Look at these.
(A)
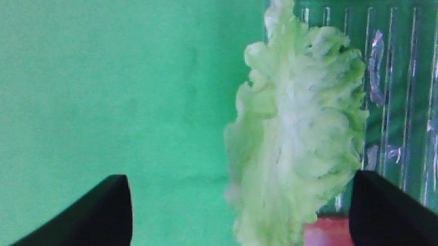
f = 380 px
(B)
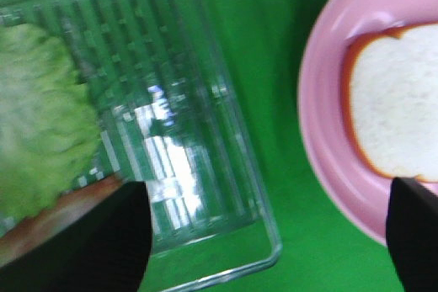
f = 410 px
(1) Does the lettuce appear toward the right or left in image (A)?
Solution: right
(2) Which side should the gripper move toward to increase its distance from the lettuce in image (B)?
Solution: right
